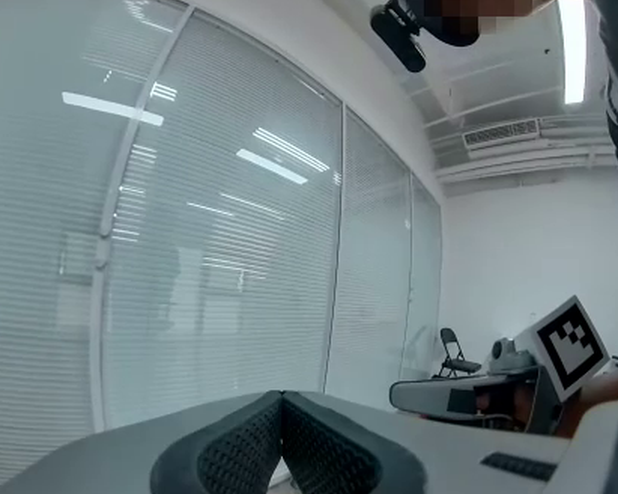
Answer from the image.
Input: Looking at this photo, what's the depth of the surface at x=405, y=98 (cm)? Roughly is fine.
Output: approx. 261 cm
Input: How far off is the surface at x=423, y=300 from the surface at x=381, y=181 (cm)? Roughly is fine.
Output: approx. 138 cm
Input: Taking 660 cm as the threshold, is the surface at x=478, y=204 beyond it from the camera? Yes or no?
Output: no
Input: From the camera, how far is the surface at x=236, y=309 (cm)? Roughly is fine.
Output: approx. 87 cm
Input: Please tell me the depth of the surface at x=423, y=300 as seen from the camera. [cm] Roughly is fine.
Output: approx. 234 cm
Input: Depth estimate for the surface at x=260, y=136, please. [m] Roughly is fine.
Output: approx. 1.04 m
